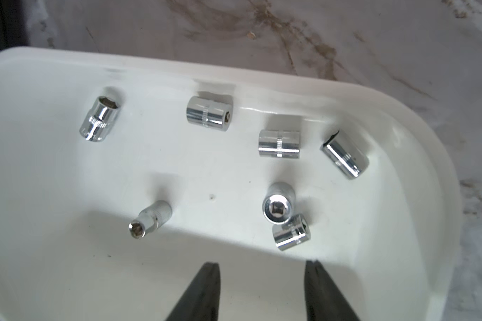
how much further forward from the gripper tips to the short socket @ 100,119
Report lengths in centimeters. Roughly 9.4 centimeters.
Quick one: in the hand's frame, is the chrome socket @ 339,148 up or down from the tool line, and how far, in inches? Shift 0.8 inches up.
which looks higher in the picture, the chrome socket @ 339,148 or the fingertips In the picture, the chrome socket @ 339,148 appears higher than the fingertips.
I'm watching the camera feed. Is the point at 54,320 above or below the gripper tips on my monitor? In the image, the point at 54,320 is below the gripper tips.
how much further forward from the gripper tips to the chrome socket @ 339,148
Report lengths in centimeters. Roughly 5.9 centimeters.
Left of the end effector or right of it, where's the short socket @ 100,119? Left.
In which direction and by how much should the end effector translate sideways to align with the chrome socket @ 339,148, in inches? It comes to 1.7 inches right.
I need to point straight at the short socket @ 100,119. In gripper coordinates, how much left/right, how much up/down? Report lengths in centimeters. The gripper should go 11.8 centimeters left and 2.4 centimeters up.
